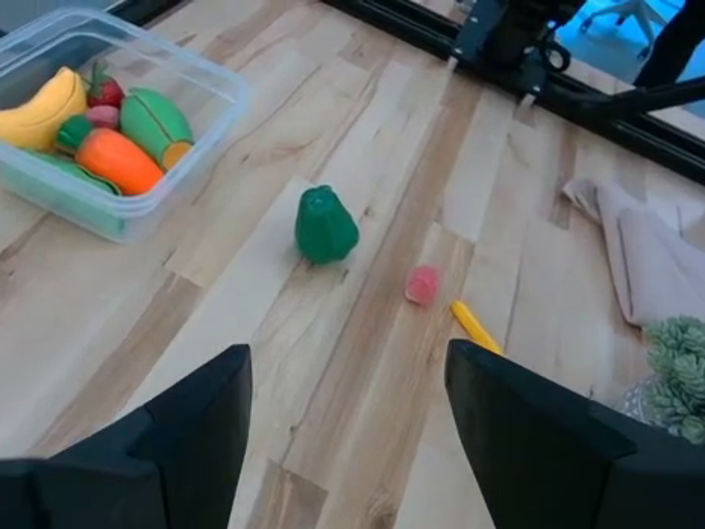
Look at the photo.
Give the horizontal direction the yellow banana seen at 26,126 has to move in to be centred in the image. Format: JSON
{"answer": "right"}
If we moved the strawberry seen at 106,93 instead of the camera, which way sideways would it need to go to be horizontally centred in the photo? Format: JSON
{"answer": "right"}
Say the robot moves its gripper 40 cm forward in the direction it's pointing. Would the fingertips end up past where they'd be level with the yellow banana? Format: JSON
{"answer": true}
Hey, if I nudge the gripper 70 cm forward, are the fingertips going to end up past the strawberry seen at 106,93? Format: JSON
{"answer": true}
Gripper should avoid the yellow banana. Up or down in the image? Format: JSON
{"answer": "down"}
